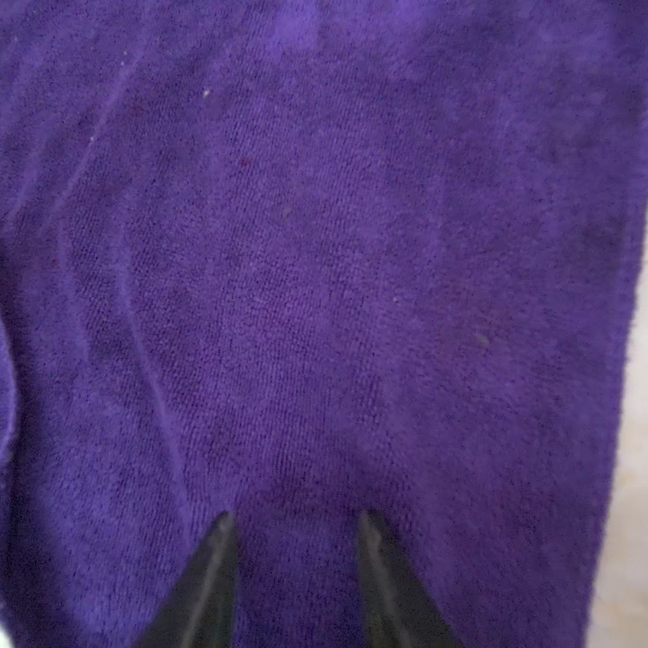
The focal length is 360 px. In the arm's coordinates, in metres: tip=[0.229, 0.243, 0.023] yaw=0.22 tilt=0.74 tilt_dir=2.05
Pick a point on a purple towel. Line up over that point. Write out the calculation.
Purple towel: pixel (339, 252)
Going straight down, the gripper lands at: (295, 526)
Gap right in the picture ~ 0.014 m
Gap up in the picture ~ 0.074 m
Picture right, in the arm's axes = (cos(yaw), sin(yaw)) = (cos(0.22), sin(0.22)) = (0.976, 0.218)
Picture up, in the arm's axes = (-sin(yaw), cos(yaw)) = (-0.218, 0.976)
Move = gap right * picture right + gap up * picture up = 0.014 * (0.976, 0.218) + 0.074 * (-0.218, 0.976) = (-0.002, 0.075) m
New position = tip + move = (0.229, 0.243) + (-0.002, 0.075) = (0.227, 0.318) m
Length of the move = sqrt((-0.002)**2 + 0.075**2) = 0.075 m
Already lined up (within 0.02 m)? 0.075 >= 0.02, so no
